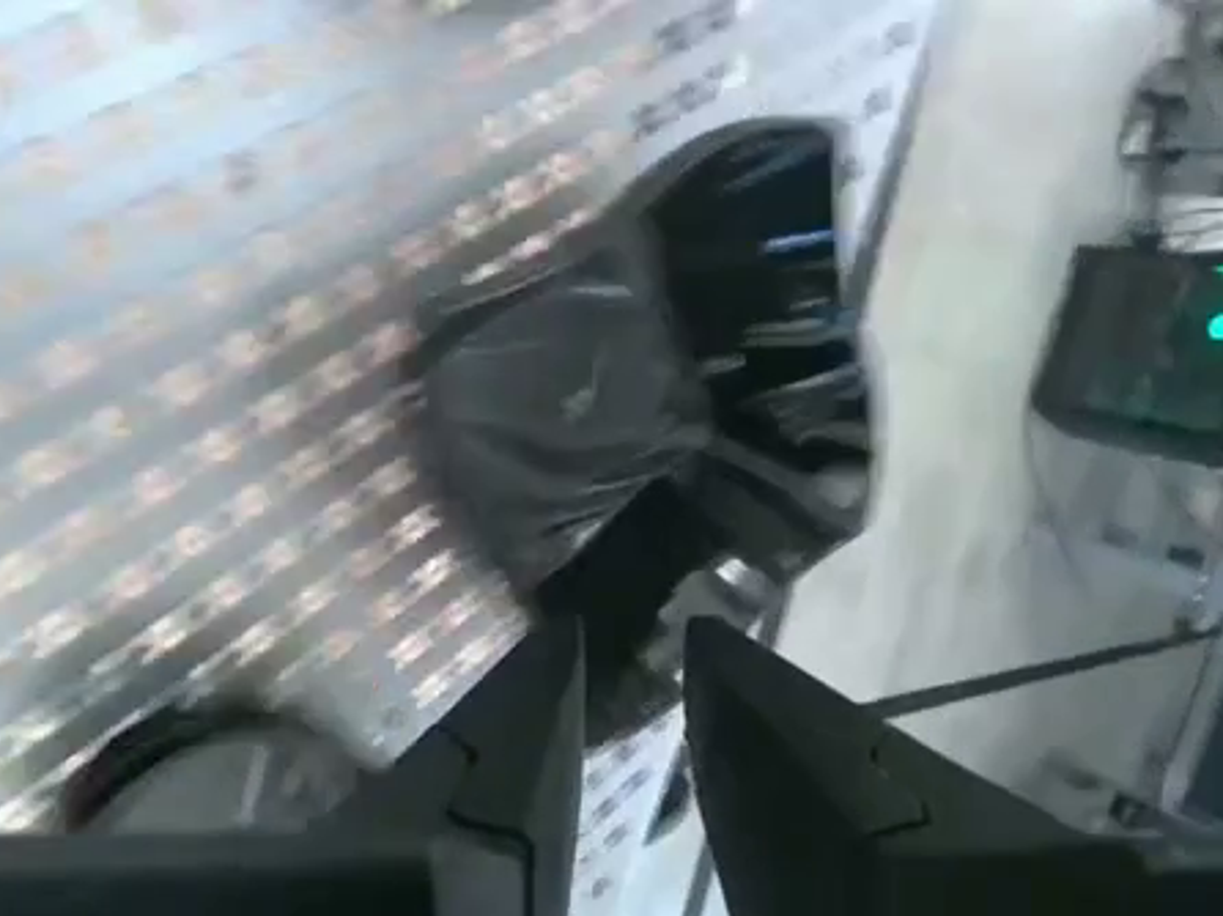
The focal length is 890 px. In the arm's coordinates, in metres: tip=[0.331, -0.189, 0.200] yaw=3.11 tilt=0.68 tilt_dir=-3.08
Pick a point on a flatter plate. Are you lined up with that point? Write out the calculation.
Flatter plate: at (193, 782)
Where the gripper would land if it went straight down: (157, 398)
Error right in the picture ~ -0.006 m (measured parallel to the ground, though from here the point appears right of the landing spot)
Error up in the picture ~ -0.123 m
Picture right, in the arm's axes = (cos(yaw), sin(yaw)) = (cos(3.11), sin(3.11)) = (-1.000, 0.032)
Picture up, in the arm's axes = (-sin(yaw), cos(yaw)) = (-0.032, -1.000)
Move = error right * picture right + error up * picture up = -0.006 * (-1.000, 0.032) + (-0.123) * (-0.032, -1.000) = (0.010, 0.123) m
New position = tip + move = (0.331, -0.189) + (0.010, 0.123) = (0.341, -0.066) m
Length of the move = sqrt(0.010**2 + 0.123**2) = 0.123 m
Lined up (within 0.02 m)? 0.123 >= 0.02, so no
